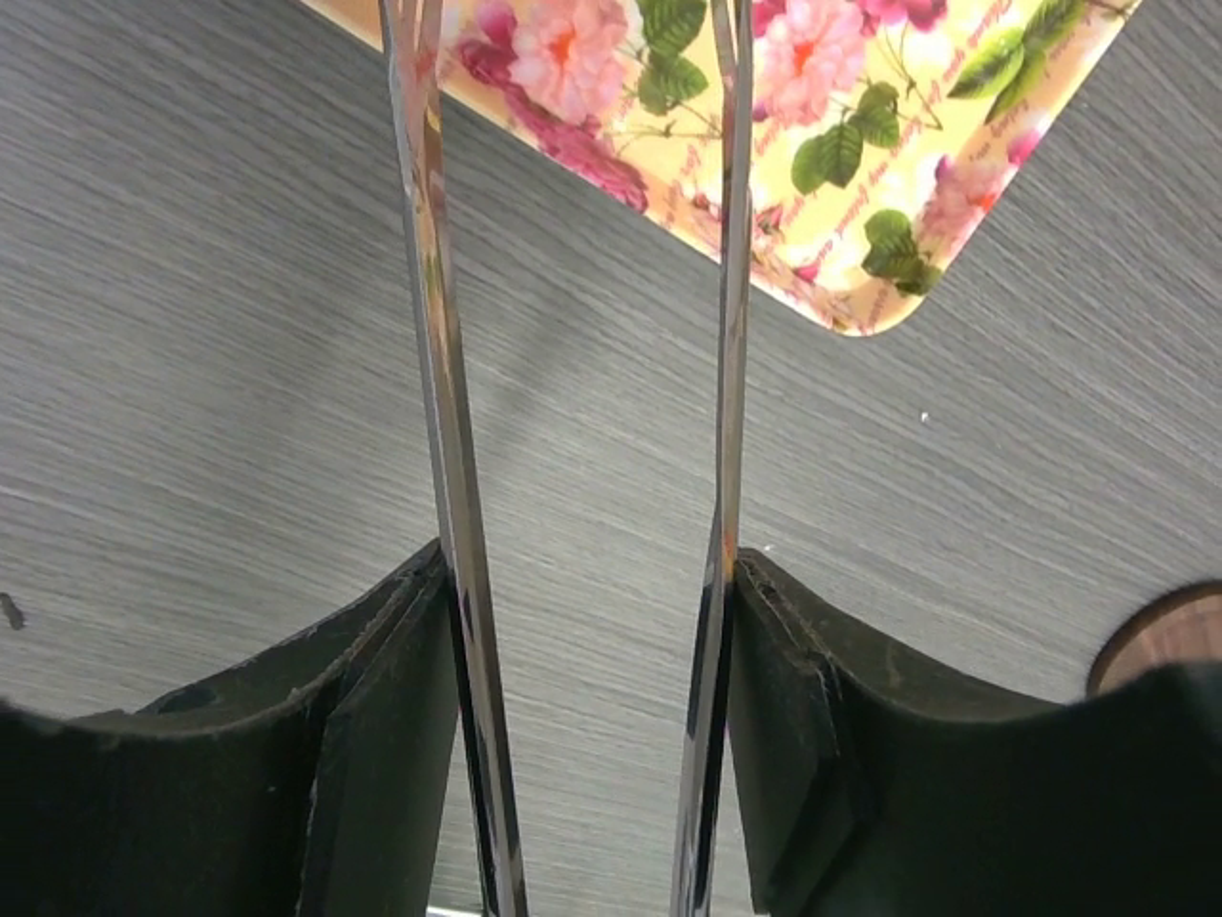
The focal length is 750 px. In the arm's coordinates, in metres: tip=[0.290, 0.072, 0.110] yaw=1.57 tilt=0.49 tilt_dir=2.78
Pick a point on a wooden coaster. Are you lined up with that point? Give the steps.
Wooden coaster: pixel (1177, 629)
Going straight down, the gripper lands at: (540, 397)
Gap right in the picture ≈ 0.286 m
Gap up in the picture ≈ -0.127 m
Picture right, in the arm's axes = (cos(yaw), sin(yaw)) = (cos(1.57), sin(1.57)) = (0.001, 1.000)
Picture up, in the arm's axes = (-sin(yaw), cos(yaw)) = (-1.000, 0.001)
Move = gap right × picture right + gap up × picture up = 0.286 × (0.001, 1.000) + (-0.127) × (-1.000, 0.001) = (0.127, 0.286) m
Goal = tip + move = (0.290, 0.072) + (0.127, 0.286) = (0.417, 0.358) m
Distance to move = √(0.127² + 0.286²) = 0.313 m
Lined up (within 0.02 m)? 0.313 ≥ 0.02, so no
